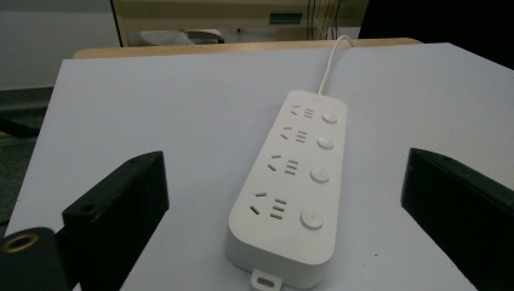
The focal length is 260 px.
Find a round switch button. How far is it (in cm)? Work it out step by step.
Location: (310, 218)
Endpoints: (301, 219), (323, 219)
Size in pixels = 323 − 301 = 22 px
Actual size ≈ 1.4 cm
Depth = focal length × actual size ÷ size in pixels = 260 × 1.4 ÷ 22 = 16.5 cm
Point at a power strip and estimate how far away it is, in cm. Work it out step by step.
Location: (283, 220)
Endpoints: (243, 184), (338, 199)
Size in pixels = √((338 − 243)² + (199 − 184)²) = 96 px
Actual size ≈ 6.8 cm
Depth = focal length × actual size ÷ size in pixels = 260 × 6.8 ÷ 96 = 18.4 cm
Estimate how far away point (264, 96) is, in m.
0.35
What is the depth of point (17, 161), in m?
1.02
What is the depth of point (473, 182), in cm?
7.0
